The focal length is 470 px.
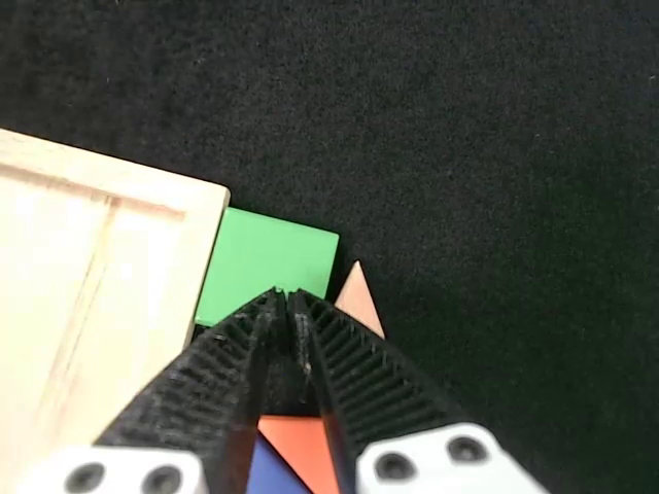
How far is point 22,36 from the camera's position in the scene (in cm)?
15.3

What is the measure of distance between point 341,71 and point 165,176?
0.224 ft

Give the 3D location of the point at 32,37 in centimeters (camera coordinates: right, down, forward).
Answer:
(-9.5, -6.6, 15.3)

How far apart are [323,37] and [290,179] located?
0.169 feet

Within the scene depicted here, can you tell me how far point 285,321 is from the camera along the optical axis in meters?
0.128

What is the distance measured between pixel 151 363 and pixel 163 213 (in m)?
0.046

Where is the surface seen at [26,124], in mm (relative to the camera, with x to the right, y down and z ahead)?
(-94, -37, 148)

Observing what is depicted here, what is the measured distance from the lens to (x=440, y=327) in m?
0.150

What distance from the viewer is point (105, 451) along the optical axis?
7.6 centimetres

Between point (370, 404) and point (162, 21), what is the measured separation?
140 mm

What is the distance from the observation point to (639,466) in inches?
5.84

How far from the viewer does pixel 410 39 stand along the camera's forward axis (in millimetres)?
164

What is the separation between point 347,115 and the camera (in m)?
0.158

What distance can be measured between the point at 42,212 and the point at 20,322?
3.4cm

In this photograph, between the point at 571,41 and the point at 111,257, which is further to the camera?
the point at 571,41

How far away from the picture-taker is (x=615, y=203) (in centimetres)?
16.1

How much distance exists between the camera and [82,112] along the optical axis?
0.151m

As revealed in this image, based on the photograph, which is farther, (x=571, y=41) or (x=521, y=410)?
(x=571, y=41)

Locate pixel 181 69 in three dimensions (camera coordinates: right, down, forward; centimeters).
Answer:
(-4.7, -5.6, 15.5)

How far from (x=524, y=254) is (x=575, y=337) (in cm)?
3.1

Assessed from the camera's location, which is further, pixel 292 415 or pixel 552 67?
pixel 552 67
